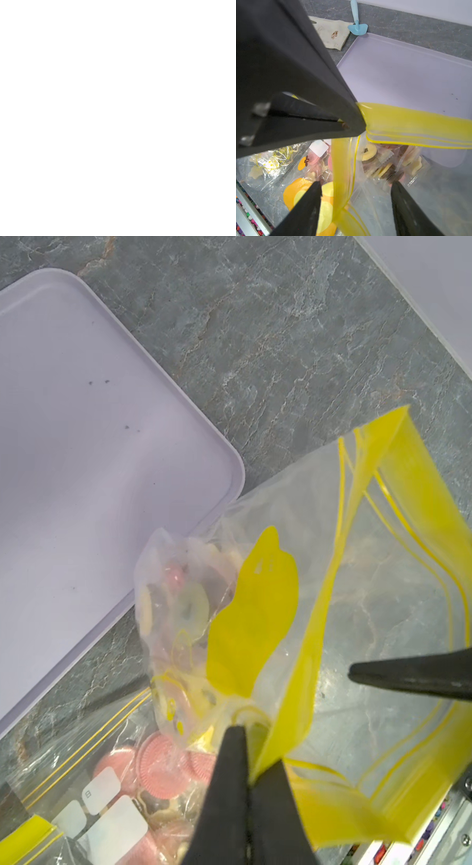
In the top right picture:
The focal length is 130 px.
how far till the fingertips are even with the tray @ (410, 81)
30.1 cm
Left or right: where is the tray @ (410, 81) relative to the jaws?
Right
